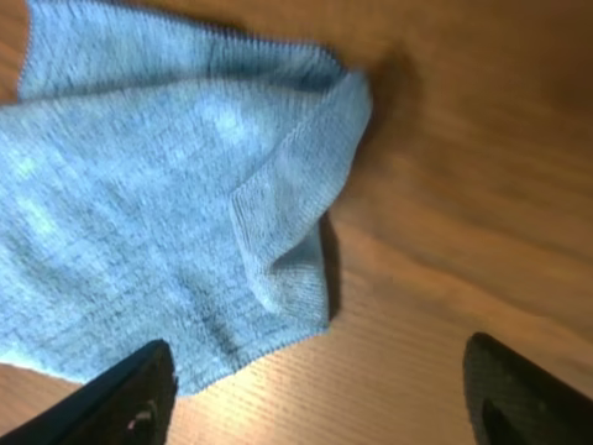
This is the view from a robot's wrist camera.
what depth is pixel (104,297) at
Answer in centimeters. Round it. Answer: 23
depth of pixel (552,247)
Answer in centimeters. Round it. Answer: 17
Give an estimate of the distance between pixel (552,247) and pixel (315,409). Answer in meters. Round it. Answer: 0.14
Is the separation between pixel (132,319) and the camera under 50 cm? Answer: yep
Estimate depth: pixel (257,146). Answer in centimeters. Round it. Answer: 18
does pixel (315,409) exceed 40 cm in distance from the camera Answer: nope
